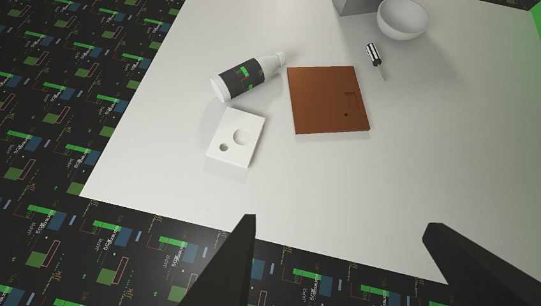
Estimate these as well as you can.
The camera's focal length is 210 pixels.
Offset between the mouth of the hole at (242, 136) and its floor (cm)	0.7
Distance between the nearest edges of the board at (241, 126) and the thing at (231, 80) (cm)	0.9
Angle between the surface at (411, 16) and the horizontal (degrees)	51
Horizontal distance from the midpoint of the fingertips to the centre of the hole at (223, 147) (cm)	18.2
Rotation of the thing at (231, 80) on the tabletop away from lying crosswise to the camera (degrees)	35
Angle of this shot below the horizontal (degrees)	70
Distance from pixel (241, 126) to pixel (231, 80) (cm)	8.8
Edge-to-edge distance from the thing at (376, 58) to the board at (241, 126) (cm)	28.6
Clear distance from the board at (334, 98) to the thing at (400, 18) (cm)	12.4
